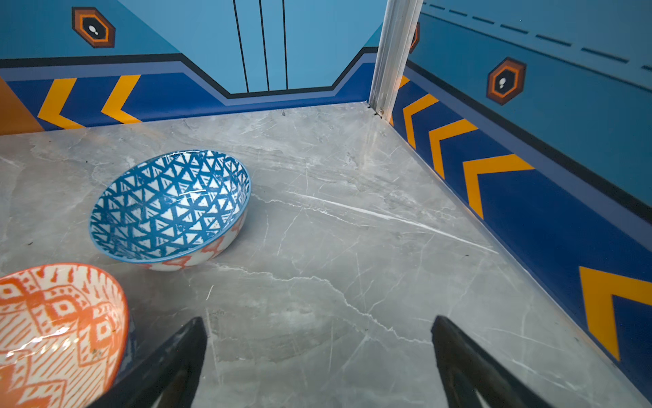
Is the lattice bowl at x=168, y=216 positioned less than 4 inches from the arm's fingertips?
No
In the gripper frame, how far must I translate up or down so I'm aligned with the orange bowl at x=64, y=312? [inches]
Down 1.8 inches
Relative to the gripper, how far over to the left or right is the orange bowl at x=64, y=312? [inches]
Left 6.7 inches
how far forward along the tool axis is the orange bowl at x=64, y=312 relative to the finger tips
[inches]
1.8 inches
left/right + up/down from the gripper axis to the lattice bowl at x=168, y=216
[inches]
Left 5.6 inches, then down 1.1 inches
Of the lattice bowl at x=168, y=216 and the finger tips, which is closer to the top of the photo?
The lattice bowl at x=168, y=216
